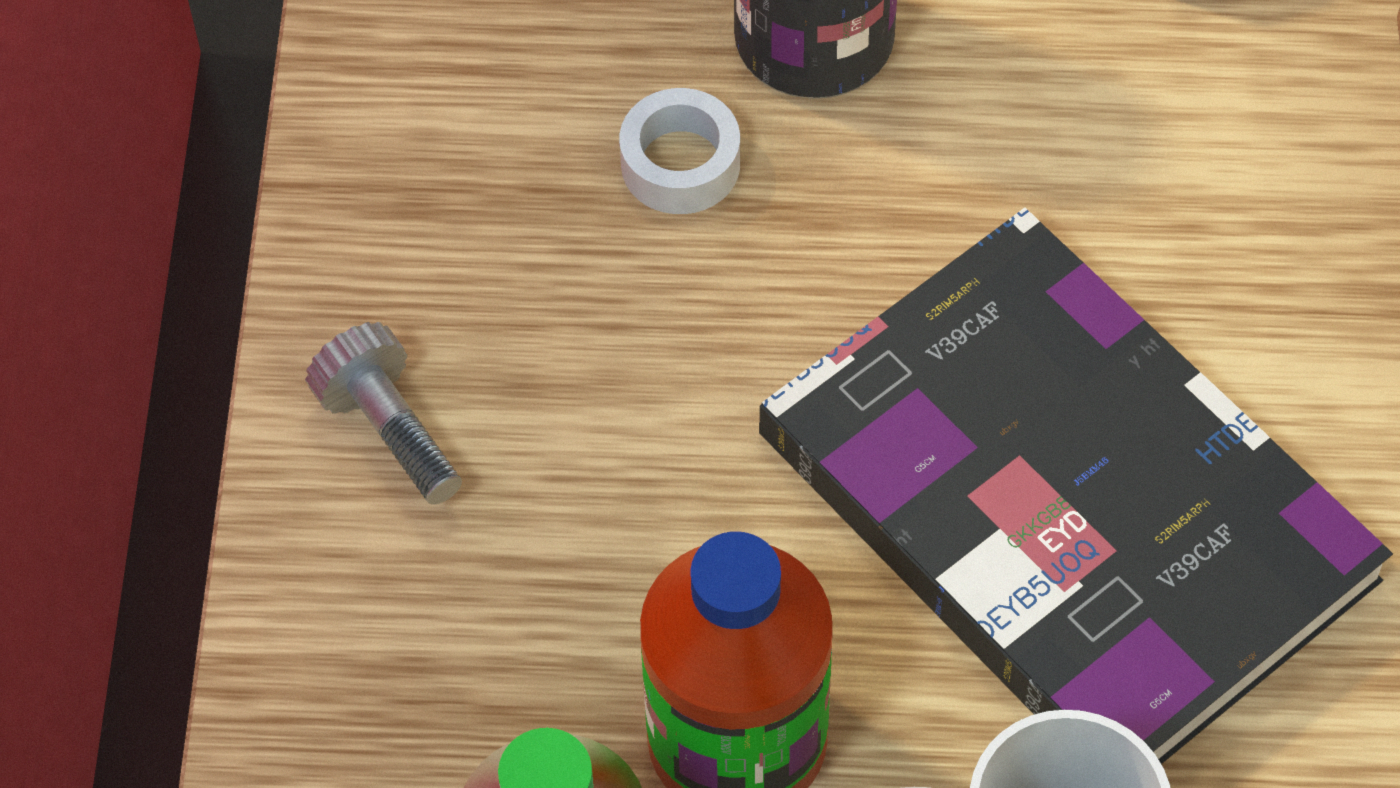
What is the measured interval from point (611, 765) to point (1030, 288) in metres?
0.294

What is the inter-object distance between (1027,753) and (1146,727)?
7.7 centimetres

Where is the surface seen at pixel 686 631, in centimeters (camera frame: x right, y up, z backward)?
(-0.5, -8.0, -112.8)

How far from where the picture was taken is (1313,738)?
4.021ft

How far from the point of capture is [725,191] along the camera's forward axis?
4.406 feet

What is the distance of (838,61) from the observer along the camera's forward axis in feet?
4.409

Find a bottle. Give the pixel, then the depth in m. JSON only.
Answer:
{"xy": [736, 667], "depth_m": 1.125}

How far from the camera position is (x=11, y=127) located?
1.696 meters

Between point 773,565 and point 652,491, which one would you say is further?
point 652,491

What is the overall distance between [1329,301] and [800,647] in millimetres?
308

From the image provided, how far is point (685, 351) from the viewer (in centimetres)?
131.1

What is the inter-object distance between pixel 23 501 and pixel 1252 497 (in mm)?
749

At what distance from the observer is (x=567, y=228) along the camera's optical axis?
1.340m

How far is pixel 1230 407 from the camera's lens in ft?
4.163

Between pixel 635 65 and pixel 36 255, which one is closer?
pixel 635 65

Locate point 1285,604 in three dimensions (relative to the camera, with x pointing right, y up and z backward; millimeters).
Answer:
(214, -77, -1228)

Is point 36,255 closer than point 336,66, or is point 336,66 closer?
point 336,66

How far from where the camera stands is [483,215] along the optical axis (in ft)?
4.408
